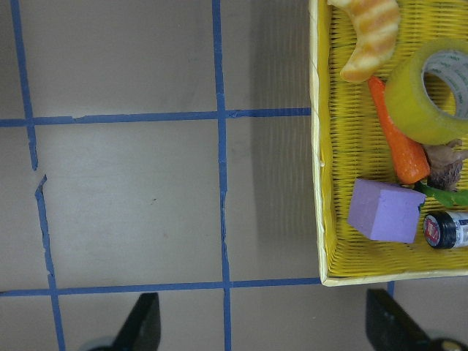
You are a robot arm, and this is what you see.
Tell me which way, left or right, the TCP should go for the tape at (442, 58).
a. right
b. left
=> a
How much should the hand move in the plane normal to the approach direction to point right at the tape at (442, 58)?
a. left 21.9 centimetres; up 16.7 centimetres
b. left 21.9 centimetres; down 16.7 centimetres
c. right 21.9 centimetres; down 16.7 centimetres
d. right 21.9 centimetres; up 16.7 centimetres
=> d
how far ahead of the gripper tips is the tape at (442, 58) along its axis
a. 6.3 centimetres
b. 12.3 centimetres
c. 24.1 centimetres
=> c
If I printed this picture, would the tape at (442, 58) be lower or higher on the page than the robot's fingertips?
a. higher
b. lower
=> a
